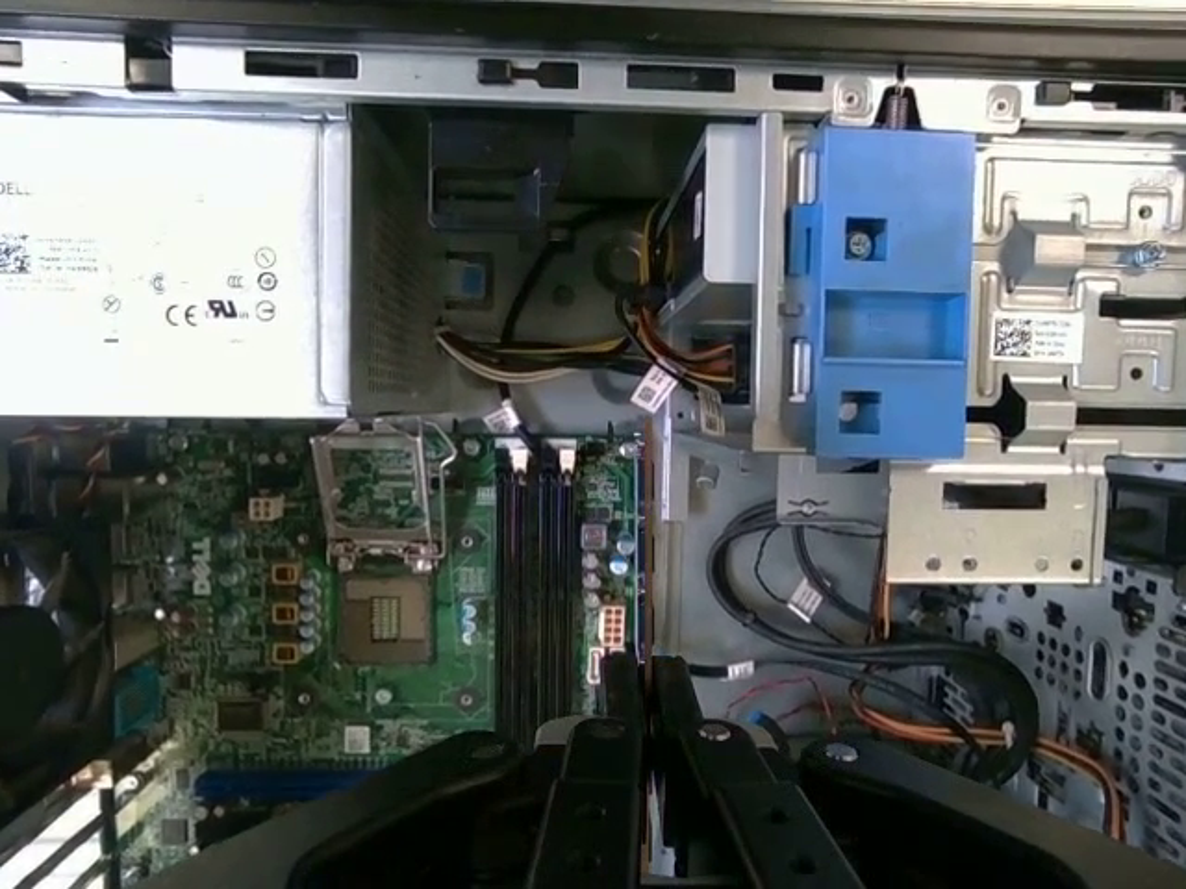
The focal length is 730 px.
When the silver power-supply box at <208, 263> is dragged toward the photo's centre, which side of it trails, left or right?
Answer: left
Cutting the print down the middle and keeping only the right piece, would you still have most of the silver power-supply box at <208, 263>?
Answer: no
